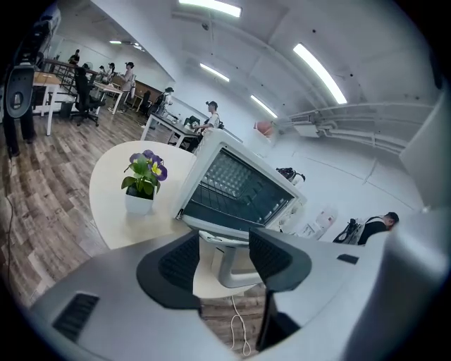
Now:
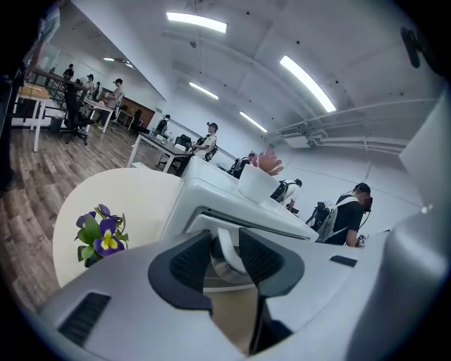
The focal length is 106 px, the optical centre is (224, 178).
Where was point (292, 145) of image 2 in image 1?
[302, 133]
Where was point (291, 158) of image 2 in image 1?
[299, 147]
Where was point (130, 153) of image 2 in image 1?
[140, 133]
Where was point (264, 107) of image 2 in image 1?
[276, 92]
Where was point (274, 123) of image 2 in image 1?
[285, 109]
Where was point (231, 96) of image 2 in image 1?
[243, 79]
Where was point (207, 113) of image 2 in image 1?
[217, 95]
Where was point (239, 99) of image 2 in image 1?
[251, 82]
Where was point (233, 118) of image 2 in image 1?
[244, 101]
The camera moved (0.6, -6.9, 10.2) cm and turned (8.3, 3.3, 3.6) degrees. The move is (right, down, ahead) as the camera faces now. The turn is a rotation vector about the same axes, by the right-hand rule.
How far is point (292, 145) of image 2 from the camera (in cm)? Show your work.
In image 1: (302, 133)
Lens distortion: too large to triangulate
Depth by eye ≈ 345.1 cm
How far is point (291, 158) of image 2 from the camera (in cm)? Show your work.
In image 1: (299, 147)
Lens distortion: too large to triangulate
Depth by eye ≈ 355.0 cm
